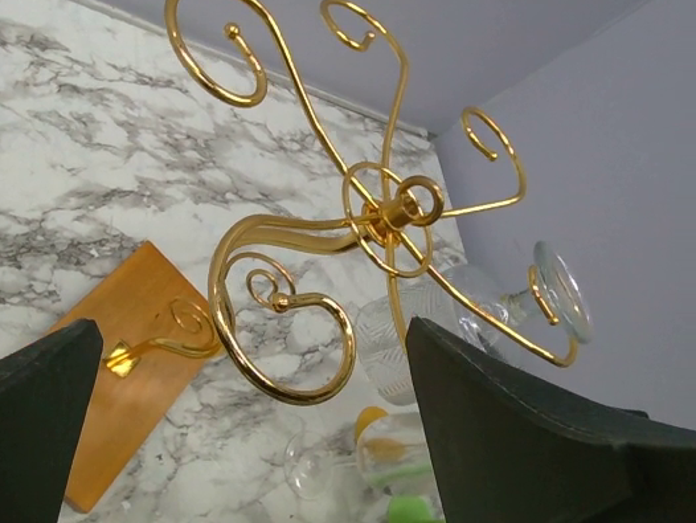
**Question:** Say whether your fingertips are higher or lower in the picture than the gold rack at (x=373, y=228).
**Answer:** Lower.

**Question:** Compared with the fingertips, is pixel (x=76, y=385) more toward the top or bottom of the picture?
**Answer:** Bottom.

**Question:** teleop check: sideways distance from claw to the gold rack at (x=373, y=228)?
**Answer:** 5.0cm to the right.

